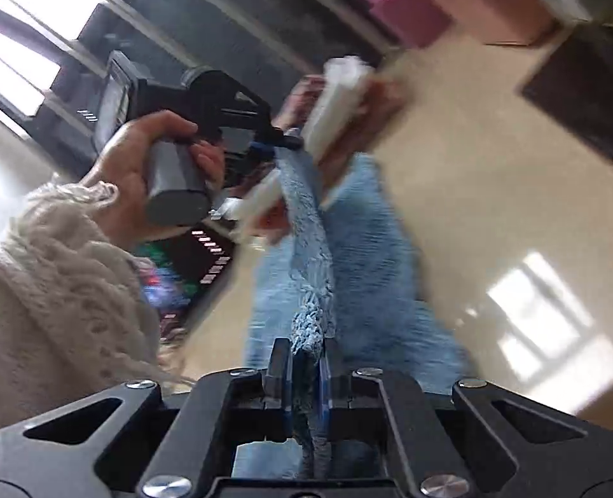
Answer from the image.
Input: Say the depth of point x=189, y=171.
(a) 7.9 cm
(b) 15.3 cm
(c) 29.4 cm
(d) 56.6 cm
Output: c
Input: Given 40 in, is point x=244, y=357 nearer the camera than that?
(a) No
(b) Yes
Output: b
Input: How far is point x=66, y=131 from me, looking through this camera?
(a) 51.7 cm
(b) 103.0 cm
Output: b
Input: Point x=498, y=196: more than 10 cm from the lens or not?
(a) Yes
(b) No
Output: a
